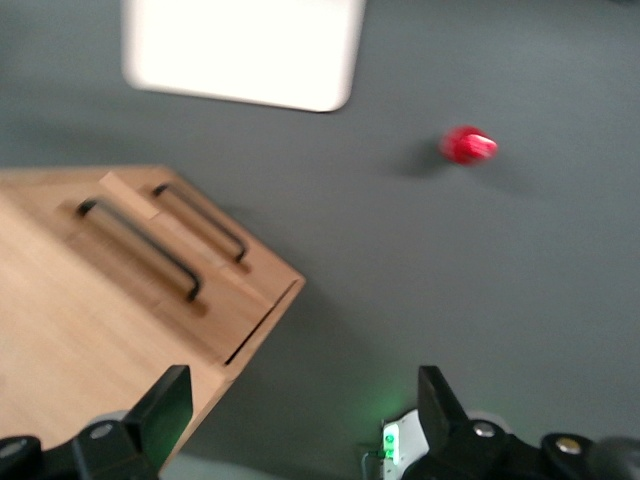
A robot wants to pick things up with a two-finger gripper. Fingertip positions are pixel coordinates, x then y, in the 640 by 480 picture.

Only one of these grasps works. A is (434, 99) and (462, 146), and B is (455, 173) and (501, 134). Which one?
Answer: B

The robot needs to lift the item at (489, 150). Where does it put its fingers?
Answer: [[458, 122], [485, 169]]

